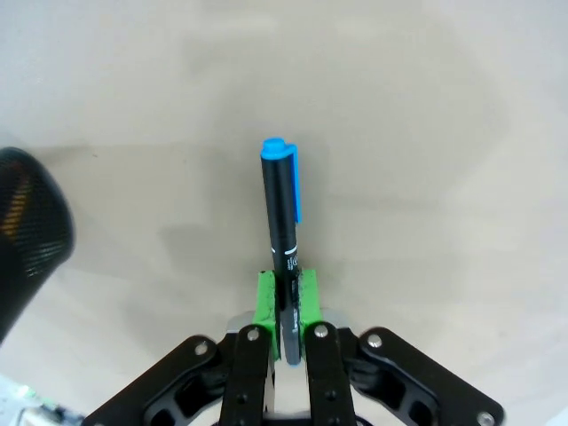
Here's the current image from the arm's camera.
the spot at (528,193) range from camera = 12 centimeters
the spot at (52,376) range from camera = 26 centimeters
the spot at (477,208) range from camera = 13 centimeters
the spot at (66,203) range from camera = 14 centimeters
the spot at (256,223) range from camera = 14 centimeters
